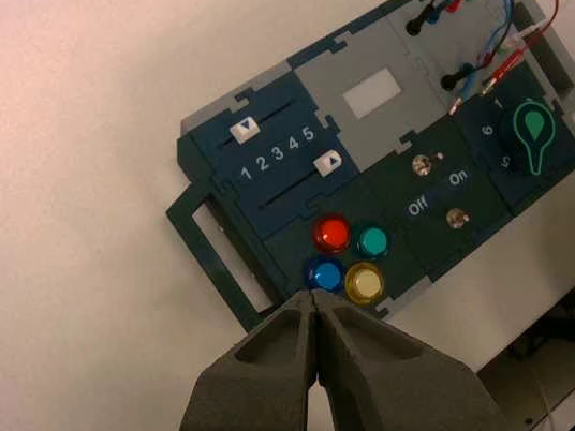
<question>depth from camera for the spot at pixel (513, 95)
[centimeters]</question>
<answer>about 41.6 centimeters</answer>
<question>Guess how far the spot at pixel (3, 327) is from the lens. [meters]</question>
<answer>about 0.377 meters</answer>
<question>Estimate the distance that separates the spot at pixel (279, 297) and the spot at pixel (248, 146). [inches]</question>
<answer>about 4.7 inches</answer>
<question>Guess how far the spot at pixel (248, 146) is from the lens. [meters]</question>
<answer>about 0.354 meters</answer>
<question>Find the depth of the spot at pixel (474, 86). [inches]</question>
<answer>about 16.0 inches</answer>
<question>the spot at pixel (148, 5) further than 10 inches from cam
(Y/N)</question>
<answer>Y</answer>
